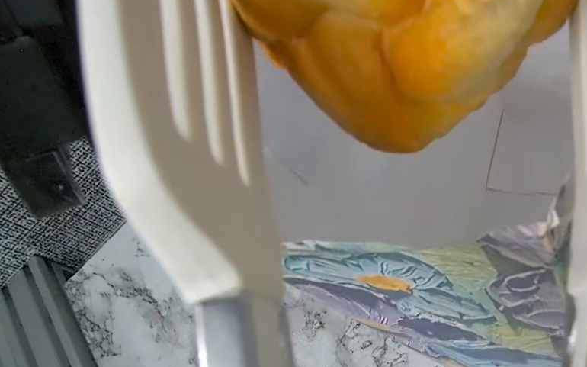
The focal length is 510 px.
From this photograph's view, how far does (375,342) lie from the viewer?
389 millimetres

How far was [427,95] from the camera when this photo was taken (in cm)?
8.9

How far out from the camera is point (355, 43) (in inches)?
3.60

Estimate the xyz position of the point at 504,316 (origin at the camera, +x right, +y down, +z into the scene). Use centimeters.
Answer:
(7.1, 4.2, 16.0)

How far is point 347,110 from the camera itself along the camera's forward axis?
97mm

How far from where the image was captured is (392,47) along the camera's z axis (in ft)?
0.293

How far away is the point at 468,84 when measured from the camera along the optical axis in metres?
0.085

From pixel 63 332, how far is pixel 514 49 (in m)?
0.573

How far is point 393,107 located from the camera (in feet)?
0.307

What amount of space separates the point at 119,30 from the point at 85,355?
54.1cm

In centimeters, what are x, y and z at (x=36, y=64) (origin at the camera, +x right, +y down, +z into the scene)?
(-6.1, -2.7, 15.8)

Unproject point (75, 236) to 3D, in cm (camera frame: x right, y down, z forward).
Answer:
(-22.2, 5.9, 64.5)

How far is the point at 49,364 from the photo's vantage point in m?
0.561

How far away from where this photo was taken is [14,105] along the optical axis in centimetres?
16.0
